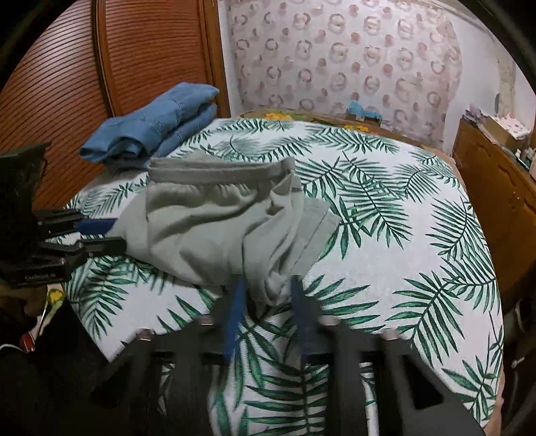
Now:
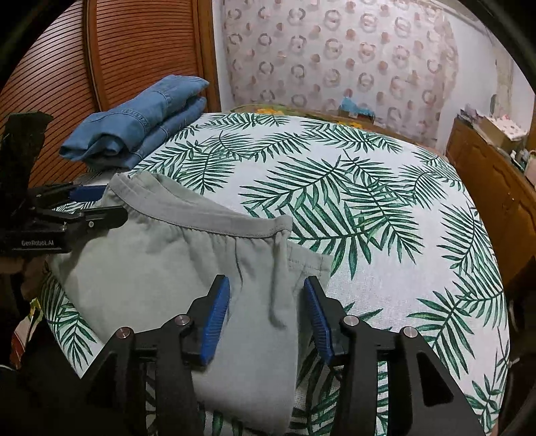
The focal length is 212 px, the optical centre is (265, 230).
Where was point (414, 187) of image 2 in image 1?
[407, 183]
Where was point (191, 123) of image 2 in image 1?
[203, 128]
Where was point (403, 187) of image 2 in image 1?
[396, 184]
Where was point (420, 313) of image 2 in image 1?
[407, 291]
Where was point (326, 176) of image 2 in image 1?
[324, 175]
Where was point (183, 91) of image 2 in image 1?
[196, 99]
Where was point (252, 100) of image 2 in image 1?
[260, 105]
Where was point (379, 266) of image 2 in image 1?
[368, 250]
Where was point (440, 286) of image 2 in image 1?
[426, 269]
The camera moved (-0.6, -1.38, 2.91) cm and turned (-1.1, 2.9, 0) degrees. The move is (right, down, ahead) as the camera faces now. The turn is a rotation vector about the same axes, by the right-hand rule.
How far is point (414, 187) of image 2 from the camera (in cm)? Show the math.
Match in image 1: (407, 183)
Lens distortion: too large to triangulate
Estimated depth ≈ 20.9 cm
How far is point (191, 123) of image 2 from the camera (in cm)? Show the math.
Match in image 1: (203, 128)
Lens distortion: too large to triangulate
Estimated depth ≈ 36.5 cm
